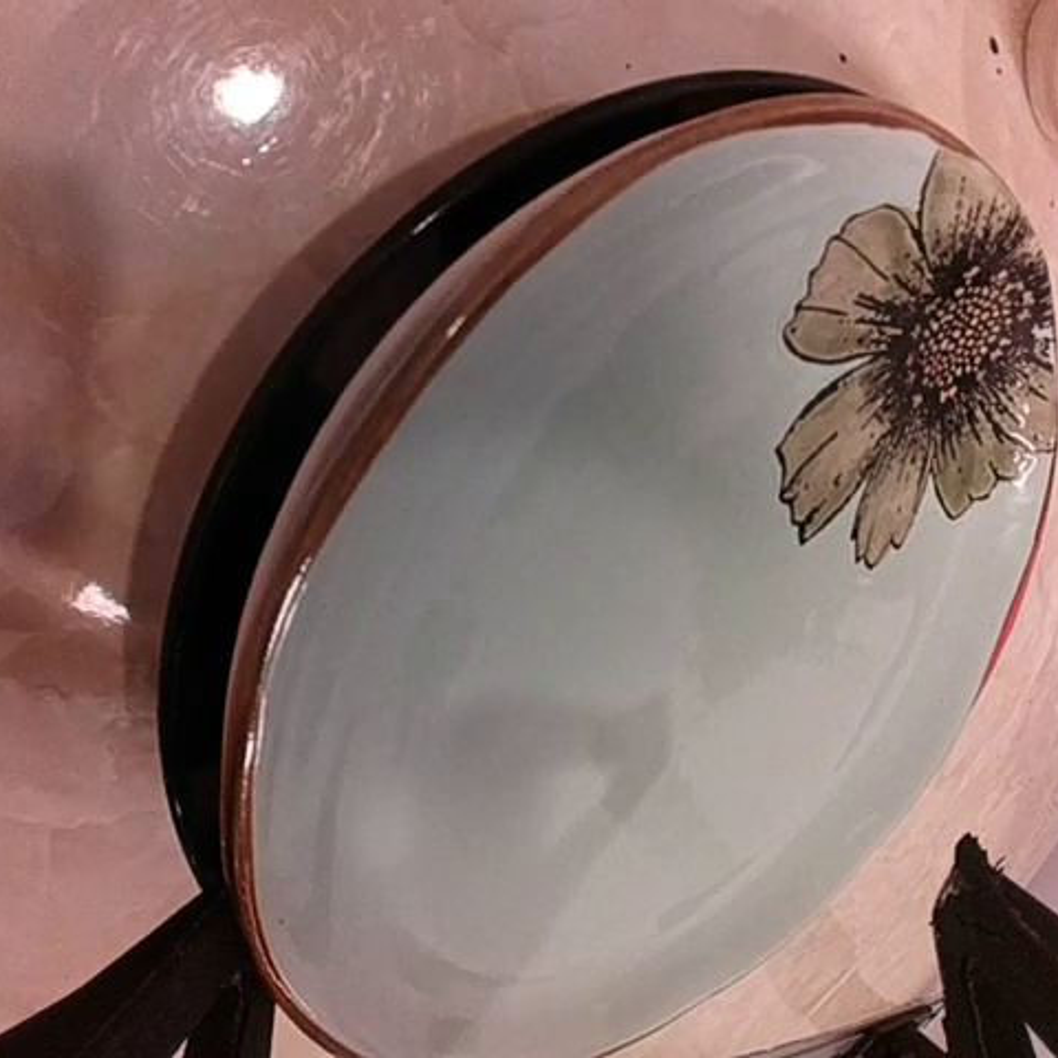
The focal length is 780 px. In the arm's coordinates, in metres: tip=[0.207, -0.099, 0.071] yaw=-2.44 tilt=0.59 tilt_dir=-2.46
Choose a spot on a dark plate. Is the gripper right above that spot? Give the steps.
Dark plate: pixel (241, 530)
Going straight down, the gripper lands at: (496, 791)
Offset right in the image ≈ -0.026 m
Offset up in the image ≈ 0.050 m
Image right, in the arm's axes = (cos(yaw), sin(yaw)) = (cos(-2.44), sin(-2.44)) = (-0.764, -0.645)
Image up, in the arm's axes = (-sin(yaw), cos(yaw)) = (0.645, -0.764)
Move = offset right × image right + offset up × image up = -0.026 × (-0.764, -0.645) + 0.050 × (0.645, -0.764) = (0.052, -0.021) m
Target = tip + move = (0.207, -0.099) + (0.052, -0.021) = (0.259, -0.120) m
Distance to move = √(0.052² + (-0.021)²) = 0.056 m
Lined up (within 0.02 m)? 0.056 ≥ 0.02, so no
